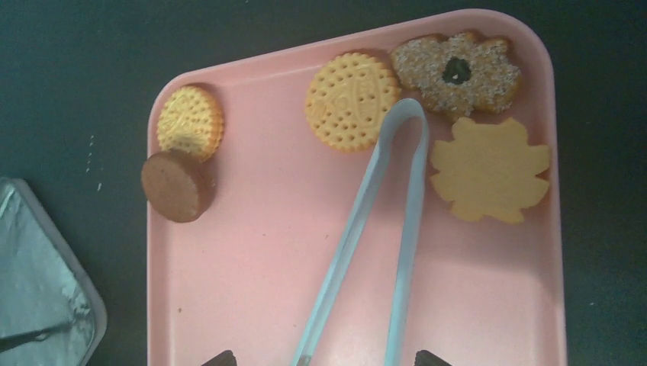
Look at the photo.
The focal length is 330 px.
[request] When the tray at (239, 262) is moved to the orange cookie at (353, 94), is the motion up or down in the image?
[reply] Up
[request] which direction does the tray at (239, 262) need to be dragged to reach the orange cookie, right or left?
[reply] Right
[request] The gripper's maximum opening is 8 centimeters. Is the orange cookie narrow enough to go between the fingers?
[reply] Yes
